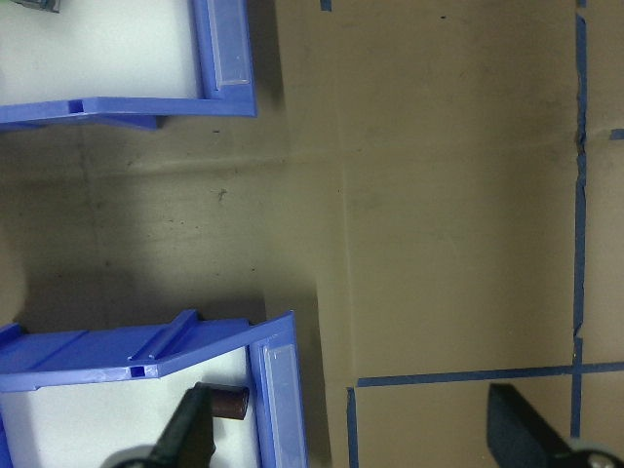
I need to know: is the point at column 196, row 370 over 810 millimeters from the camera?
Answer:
No
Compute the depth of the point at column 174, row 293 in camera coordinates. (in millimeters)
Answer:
466 millimeters
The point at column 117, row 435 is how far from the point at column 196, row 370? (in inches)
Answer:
4.4 inches
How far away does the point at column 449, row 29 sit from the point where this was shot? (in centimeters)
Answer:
42.6 centimeters
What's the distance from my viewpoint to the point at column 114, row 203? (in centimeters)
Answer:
45.3 centimeters
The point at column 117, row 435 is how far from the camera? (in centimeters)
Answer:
46.2 centimeters
